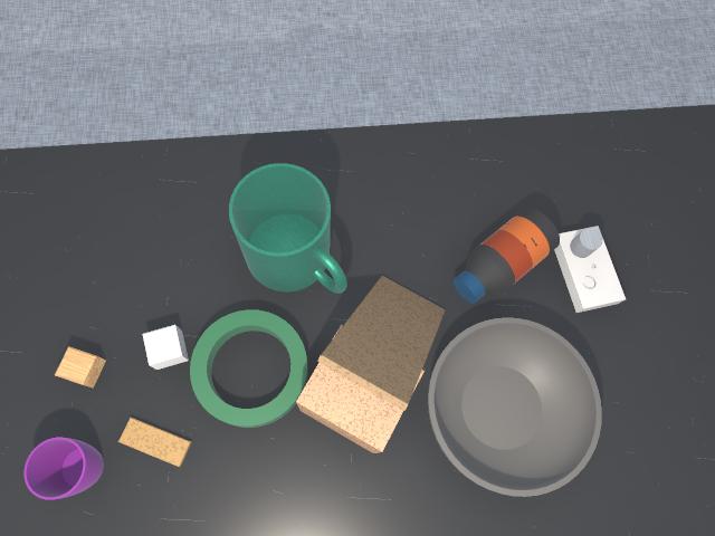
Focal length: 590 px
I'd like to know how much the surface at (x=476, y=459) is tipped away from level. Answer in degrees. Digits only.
38
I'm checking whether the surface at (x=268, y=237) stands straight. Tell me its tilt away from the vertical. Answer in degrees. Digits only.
90
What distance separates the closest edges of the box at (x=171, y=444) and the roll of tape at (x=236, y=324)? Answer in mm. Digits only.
30
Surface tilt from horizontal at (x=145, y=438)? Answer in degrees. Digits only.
0
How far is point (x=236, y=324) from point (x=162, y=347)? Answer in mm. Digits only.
68
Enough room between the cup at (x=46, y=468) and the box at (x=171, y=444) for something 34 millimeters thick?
no
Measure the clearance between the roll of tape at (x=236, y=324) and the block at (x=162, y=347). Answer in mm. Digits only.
7
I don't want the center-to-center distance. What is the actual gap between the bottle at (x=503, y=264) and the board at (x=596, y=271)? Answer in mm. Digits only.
9
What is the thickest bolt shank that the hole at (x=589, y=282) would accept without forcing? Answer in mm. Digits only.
14
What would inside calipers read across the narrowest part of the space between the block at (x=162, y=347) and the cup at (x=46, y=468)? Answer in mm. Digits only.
81
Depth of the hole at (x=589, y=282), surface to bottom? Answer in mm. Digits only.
3
